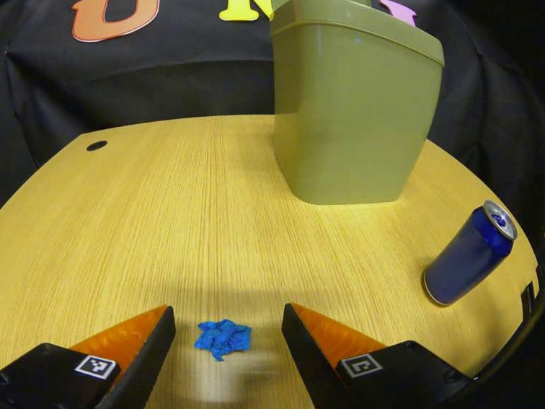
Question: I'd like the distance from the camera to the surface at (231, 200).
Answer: about 0.261 metres

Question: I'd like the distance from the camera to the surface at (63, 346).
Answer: about 0.092 metres

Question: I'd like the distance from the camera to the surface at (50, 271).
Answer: about 0.143 metres

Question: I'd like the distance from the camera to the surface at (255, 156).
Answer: about 0.353 metres

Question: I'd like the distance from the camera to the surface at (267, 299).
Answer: about 0.170 metres

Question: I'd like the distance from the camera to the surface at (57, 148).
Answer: about 0.461 metres

